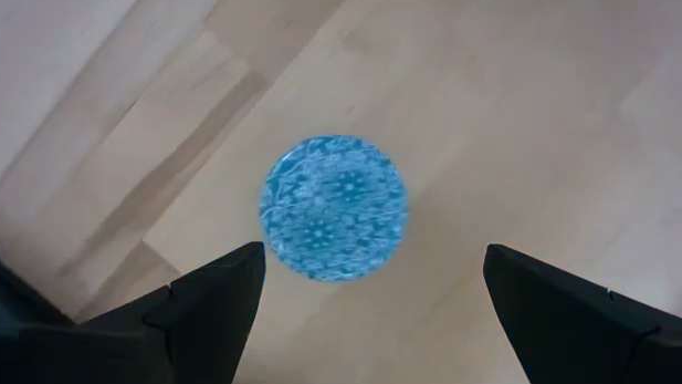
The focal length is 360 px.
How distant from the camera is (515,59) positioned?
0.610 ft

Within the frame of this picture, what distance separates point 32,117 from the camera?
0.595ft

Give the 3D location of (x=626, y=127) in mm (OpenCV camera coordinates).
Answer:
(151, -34, 188)

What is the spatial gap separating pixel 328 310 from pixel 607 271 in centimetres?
15.2

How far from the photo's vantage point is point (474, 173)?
188mm

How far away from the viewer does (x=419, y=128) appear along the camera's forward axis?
0.611 feet

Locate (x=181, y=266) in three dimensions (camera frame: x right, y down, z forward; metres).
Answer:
(-0.084, 0.039, 0.187)

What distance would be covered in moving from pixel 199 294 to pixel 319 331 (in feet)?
0.435

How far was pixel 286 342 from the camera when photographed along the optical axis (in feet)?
0.622

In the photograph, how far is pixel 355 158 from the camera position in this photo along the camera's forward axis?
0.486 ft

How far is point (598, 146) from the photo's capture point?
18.9 cm

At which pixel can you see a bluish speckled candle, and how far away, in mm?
(334, 209), 147 mm

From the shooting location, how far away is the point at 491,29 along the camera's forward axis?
185 mm

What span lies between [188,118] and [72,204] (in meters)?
0.075

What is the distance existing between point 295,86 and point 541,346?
153 mm
